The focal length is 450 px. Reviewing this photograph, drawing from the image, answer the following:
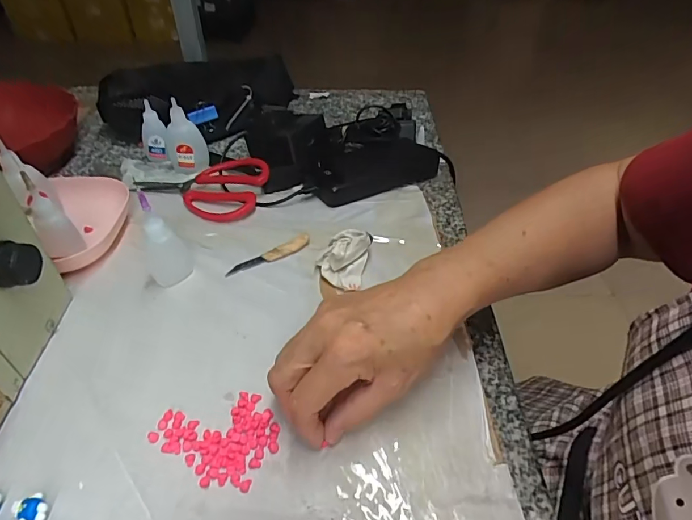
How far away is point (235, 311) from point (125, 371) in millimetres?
92

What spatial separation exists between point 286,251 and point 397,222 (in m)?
0.125

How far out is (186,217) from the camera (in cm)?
47.4

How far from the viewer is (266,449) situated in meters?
0.295

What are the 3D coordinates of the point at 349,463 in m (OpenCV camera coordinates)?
(0.002, 0.131, 0.289)

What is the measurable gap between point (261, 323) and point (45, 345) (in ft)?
0.564

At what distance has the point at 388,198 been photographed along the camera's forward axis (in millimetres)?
507

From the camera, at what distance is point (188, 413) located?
12.24 inches

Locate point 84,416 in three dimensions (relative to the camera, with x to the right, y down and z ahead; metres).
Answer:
(-0.183, 0.109, 0.313)

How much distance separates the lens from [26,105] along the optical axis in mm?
599

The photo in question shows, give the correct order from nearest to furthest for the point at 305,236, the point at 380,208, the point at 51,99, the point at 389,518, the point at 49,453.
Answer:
the point at 389,518 < the point at 49,453 < the point at 305,236 < the point at 380,208 < the point at 51,99

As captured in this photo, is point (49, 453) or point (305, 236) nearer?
point (49, 453)

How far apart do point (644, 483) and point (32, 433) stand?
1.206 feet

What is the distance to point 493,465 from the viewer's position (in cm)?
29.2

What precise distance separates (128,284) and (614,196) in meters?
0.423

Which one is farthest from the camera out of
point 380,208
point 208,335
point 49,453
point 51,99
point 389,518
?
point 51,99

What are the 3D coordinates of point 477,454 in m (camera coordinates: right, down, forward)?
(0.087, 0.129, 0.296)

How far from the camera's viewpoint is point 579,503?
30.9cm

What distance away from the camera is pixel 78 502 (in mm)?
272

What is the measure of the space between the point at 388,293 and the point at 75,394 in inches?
9.42

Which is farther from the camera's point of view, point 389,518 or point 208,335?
point 208,335

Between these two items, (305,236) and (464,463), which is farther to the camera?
(305,236)

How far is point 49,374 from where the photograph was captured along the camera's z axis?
338 mm
